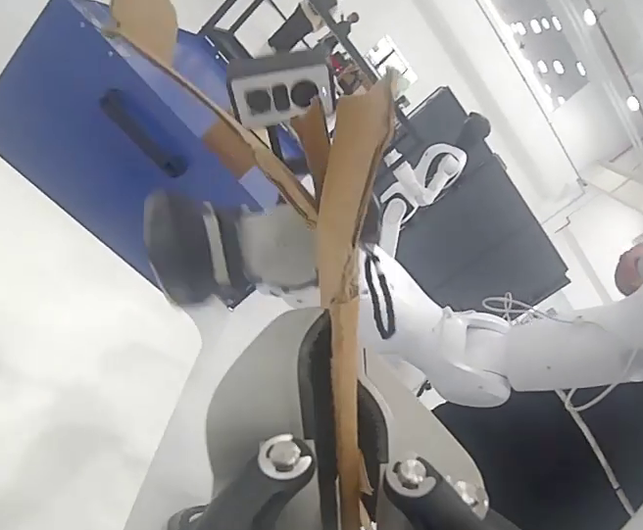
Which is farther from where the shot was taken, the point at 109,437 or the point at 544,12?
the point at 544,12

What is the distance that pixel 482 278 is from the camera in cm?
459.0

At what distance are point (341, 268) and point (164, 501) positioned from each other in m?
1.340

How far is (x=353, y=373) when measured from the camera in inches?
4.39

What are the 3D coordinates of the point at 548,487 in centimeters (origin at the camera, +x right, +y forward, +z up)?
(39.1, 72.6, -37.6)

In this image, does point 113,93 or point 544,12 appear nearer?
point 113,93

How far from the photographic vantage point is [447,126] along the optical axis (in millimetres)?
3643

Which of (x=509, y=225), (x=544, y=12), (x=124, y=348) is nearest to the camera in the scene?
(x=124, y=348)

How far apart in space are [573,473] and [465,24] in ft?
24.291

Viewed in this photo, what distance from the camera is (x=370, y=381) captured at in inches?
4.52

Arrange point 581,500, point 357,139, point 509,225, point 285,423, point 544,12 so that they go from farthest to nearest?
point 544,12 → point 509,225 → point 581,500 → point 357,139 → point 285,423

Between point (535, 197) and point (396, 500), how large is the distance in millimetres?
7941

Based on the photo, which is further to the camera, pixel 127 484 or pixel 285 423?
pixel 127 484

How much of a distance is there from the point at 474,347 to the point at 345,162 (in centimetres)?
50.5

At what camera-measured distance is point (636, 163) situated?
6.978 metres

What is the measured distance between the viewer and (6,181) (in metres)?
0.582

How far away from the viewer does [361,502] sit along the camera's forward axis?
0.108 m

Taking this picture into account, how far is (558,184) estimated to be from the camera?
7316 millimetres

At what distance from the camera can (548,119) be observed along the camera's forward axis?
23.382ft

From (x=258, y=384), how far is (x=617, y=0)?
807.8 cm

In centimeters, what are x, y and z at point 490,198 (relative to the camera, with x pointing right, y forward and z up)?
(154.3, 436.4, 60.6)

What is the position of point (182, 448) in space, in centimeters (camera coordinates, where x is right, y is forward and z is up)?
(-43.5, 140.0, -56.3)

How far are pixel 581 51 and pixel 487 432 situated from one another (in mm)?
7687
